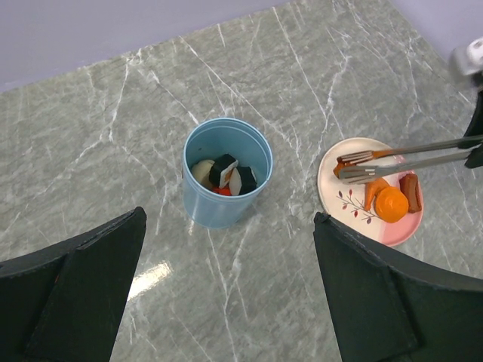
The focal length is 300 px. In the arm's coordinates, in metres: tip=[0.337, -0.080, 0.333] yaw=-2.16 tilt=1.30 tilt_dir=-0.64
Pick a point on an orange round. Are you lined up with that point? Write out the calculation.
Orange round: at (391, 205)
Spot straight below the gripper: (200, 278)
Gap right in the picture ≈ 0.314 m
Gap up in the picture ≈ 0.123 m
Picture right, in the arm's axes = (cos(yaw), sin(yaw)) = (cos(-2.16), sin(-2.16)) = (-0.556, -0.831)
Picture up, in the arm's axes = (-sin(yaw), cos(yaw)) = (0.831, -0.556)
Move = gap right × picture right + gap up × picture up = 0.314 × (-0.556, -0.831) + 0.123 × (0.831, -0.556) = (-0.072, -0.329) m
New position = tip + move = (0.337, -0.080) + (-0.072, -0.329) = (0.265, -0.409) m
Distance to move = √((-0.072)² + (-0.329)²) = 0.337 m
Lined up (within 0.02 m)? 0.337 ≥ 0.02, so no
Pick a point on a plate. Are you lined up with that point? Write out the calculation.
Plate: at (343, 200)
Spot straight below the gripper: (200, 278)
Gap right in the picture ≈ 0.242 m
Gap up in the picture ≈ 0.138 m
Picture right, in the arm's axes = (cos(yaw), sin(yaw)) = (cos(-2.16), sin(-2.16)) = (-0.556, -0.831)
Picture up, in the arm's axes = (-sin(yaw), cos(yaw)) = (0.831, -0.556)
Move = gap right × picture right + gap up × picture up = 0.242 × (-0.556, -0.831) + 0.138 × (0.831, -0.556) = (-0.020, -0.278) m
New position = tip + move = (0.337, -0.080) + (-0.020, -0.278) = (0.317, -0.358) m
Distance to move = √((-0.020)² + (-0.278)²) = 0.279 m
Lined up (within 0.02 m)? 0.279 ≥ 0.02, so no
